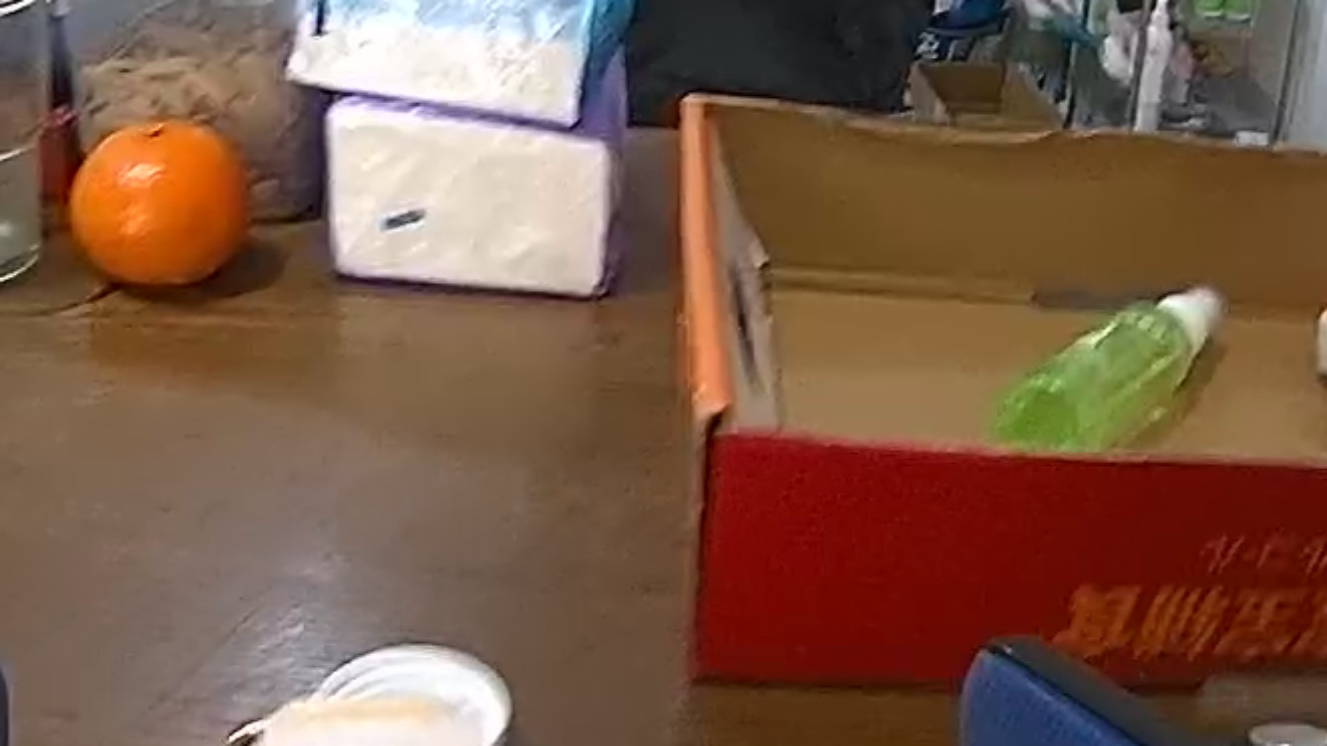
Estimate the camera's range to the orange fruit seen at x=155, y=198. 521 mm.
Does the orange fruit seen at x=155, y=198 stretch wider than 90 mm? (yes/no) No.
